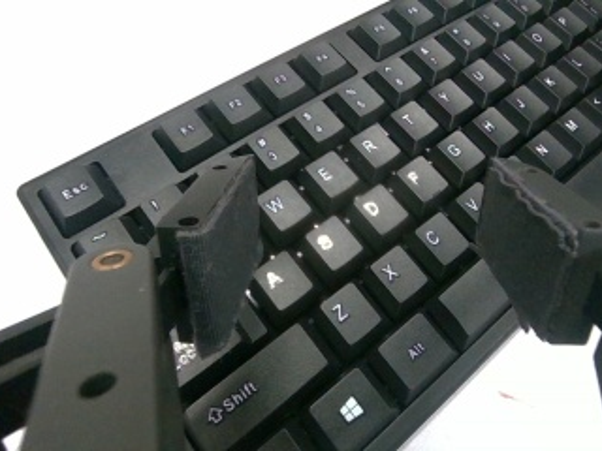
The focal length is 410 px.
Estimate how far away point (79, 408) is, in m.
0.044
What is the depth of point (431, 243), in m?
0.126
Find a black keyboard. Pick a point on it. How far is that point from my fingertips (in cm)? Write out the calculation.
Where the fingertips would meet: pixel (360, 207), depth ~ 10.8 cm
Black keyboard: pixel (443, 83), depth ~ 15.2 cm
Forward = object depth - fingertip depth = 15.2 - 10.8 = 4.4 cm
Right of the fingertips ~ 3.3 cm
Down from the fingertips ~ -4.9 cm
Total distance = sqrt(forward**2 + right**2 + down**2) = sqrt(4.4**2 + 3.3**2 + (-4.9)**2) = 7.4 cm
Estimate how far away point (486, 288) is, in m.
0.124
